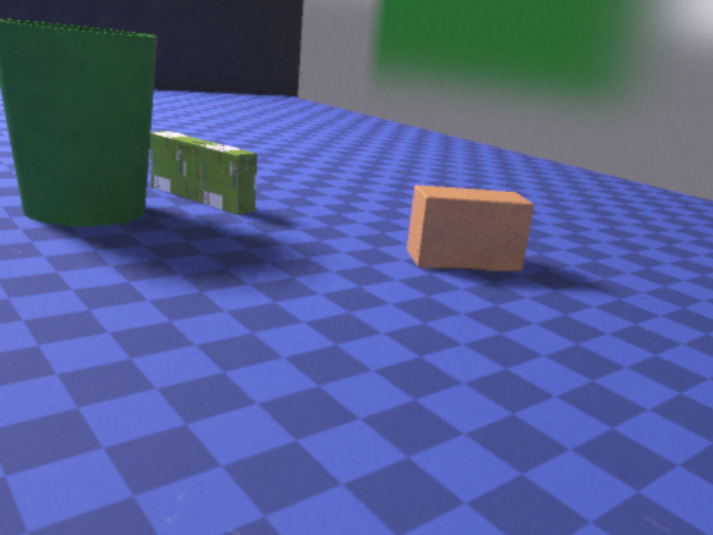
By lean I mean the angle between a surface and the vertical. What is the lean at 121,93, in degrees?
4
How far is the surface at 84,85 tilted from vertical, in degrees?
4
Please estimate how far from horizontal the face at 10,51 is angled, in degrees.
86
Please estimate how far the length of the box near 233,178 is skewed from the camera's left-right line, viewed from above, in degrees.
38
